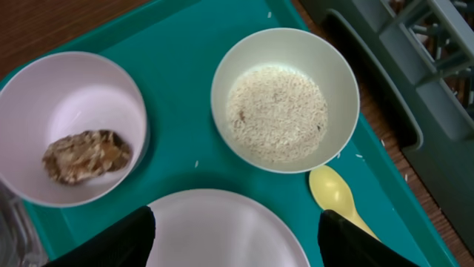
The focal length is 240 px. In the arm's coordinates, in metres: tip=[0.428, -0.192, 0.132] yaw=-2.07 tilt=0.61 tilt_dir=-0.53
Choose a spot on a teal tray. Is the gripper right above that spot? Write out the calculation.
Teal tray: pixel (168, 41)
Where the gripper would land: (233, 193)
Error right in the image ≈ -0.067 m
Error up in the image ≈ 0.149 m
Image right, in the arm's axes = (cos(yaw), sin(yaw)) = (cos(-2.07), sin(-2.07)) = (-0.479, -0.878)
Image up, in the arm's axes = (-sin(yaw), cos(yaw)) = (0.878, -0.479)
Move = error right · image right + error up · image up = -0.067 · (-0.479, -0.878) + 0.149 · (0.878, -0.479) = (0.163, -0.013) m
Goal = tip + move = (0.428, -0.192) + (0.163, -0.013) = (0.591, -0.205) m
Length of the move = √(0.163² + (-0.013)²) = 0.164 m
Lined up (within 0.02 m)? 0.164 ≥ 0.02, so no
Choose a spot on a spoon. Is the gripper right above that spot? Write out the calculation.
Spoon: pixel (329, 188)
Where the gripper would land: (233, 193)
Error right in the image ≈ 0.088 m
Error up in the image ≈ 0.005 m
Image right, in the arm's axes = (cos(yaw), sin(yaw)) = (cos(-2.07), sin(-2.07)) = (-0.479, -0.878)
Image up, in the arm's axes = (-sin(yaw), cos(yaw)) = (0.878, -0.479)
Move = error right · image right + error up · image up = 0.088 · (-0.479, -0.878) + 0.005 · (0.878, -0.479) = (-0.038, -0.080) m
Goal = tip + move = (0.428, -0.192) + (-0.038, -0.080) = (0.390, -0.272) m
Length of the move = √((-0.038)² + (-0.080)²) = 0.089 m
Lined up (within 0.02 m)? 0.089 ≥ 0.02, so no
